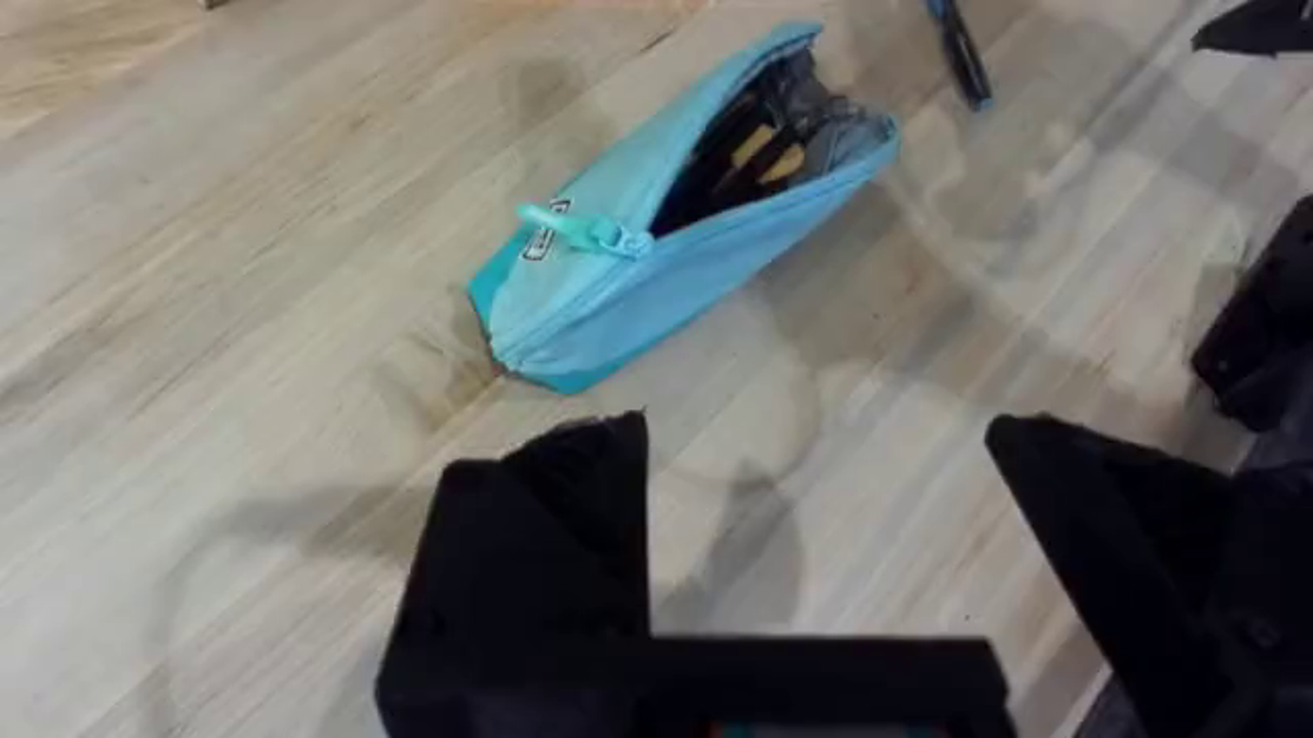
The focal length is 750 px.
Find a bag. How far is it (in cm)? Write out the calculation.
Location: (745, 162)
Edges: (624, 140), (730, 289)
Size in pixels = √((730 - 624)² + (289 - 140)²) = 183 px
Actual size ≈ 9.0 cm
Distance = focal length × actual size / size in pixels = 750 × 9.0 / 183 = 36.9 cm
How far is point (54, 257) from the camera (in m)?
0.332
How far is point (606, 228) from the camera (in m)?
0.300
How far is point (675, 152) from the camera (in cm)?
31.4
